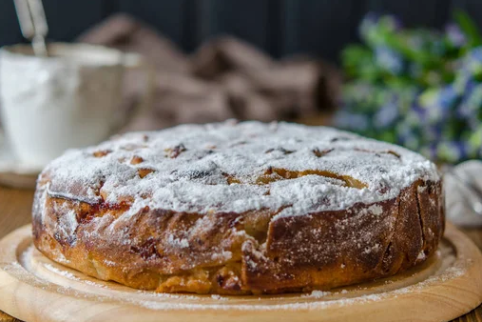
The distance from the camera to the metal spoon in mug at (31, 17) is ninety centimetres.
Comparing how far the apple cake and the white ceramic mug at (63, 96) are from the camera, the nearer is the apple cake.
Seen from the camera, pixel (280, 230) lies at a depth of fifty-five centimetres.
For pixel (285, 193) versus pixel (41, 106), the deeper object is pixel (41, 106).
